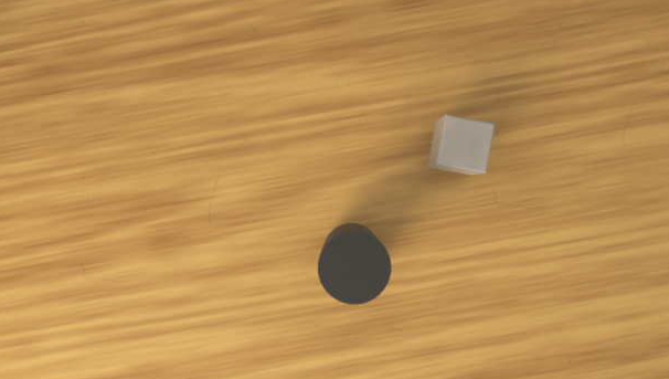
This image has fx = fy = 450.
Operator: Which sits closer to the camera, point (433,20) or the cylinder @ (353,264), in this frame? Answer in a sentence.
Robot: Of point (433,20) and the cylinder @ (353,264), the lower depth value goes to the cylinder @ (353,264).
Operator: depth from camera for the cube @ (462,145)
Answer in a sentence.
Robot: The distance from the camera to the cube @ (462,145) is 0.272m.
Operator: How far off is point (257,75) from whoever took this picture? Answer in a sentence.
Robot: The range from the camera to point (257,75) is 0.304m.
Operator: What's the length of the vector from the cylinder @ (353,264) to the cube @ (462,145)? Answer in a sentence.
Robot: The distance separating the cylinder @ (353,264) and the cube @ (462,145) is roughly 0.100m.
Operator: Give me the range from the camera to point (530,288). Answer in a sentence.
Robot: Measured from the camera, point (530,288) is 0.300m away.
